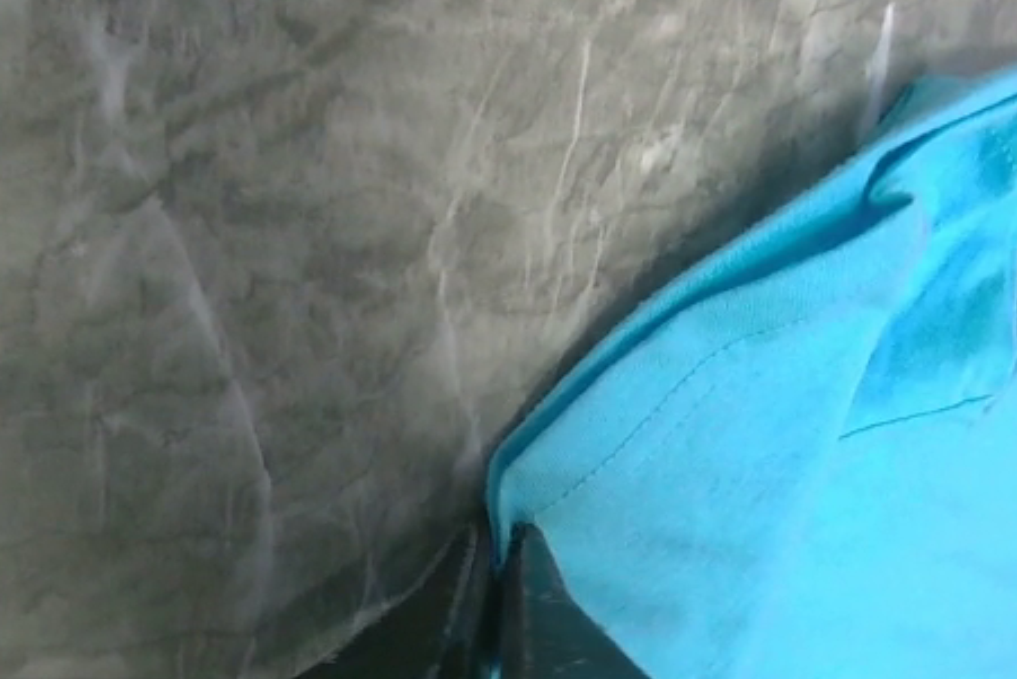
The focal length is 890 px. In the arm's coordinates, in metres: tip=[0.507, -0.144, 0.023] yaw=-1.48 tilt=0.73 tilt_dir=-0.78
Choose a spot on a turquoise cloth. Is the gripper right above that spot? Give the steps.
Turquoise cloth: at (1011, 565)
Going straight down, the gripper lands at: (489, 528)
Error right in the picture ≈ 0.193 m
Error up in the picture ≈ -0.077 m
Picture right, in the arm's axes = (cos(yaw), sin(yaw)) = (cos(-1.48), sin(-1.48)) = (0.091, -0.996)
Picture up, in the arm's axes = (-sin(yaw), cos(yaw)) = (0.996, 0.091)
Move = error right × picture right + error up × picture up = 0.193 × (0.091, -0.996) + (-0.077) × (0.996, 0.091) = (-0.059, -0.199) m
New position = tip + move = (0.507, -0.144) + (-0.059, -0.199) = (0.448, -0.343) m
Distance to move = √((-0.059)² + (-0.199)²) = 0.208 m
Lined up (within 0.02 m)? 0.208 ≥ 0.02, so no
